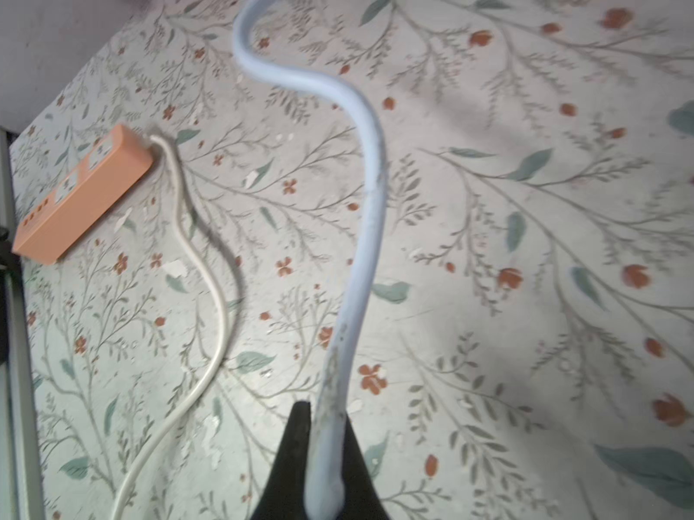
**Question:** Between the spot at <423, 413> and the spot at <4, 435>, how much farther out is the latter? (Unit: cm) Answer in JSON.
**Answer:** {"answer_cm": 7.9}

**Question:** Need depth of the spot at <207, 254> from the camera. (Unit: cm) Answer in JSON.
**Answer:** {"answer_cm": 23.8}

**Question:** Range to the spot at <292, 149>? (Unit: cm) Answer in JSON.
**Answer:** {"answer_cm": 24.2}

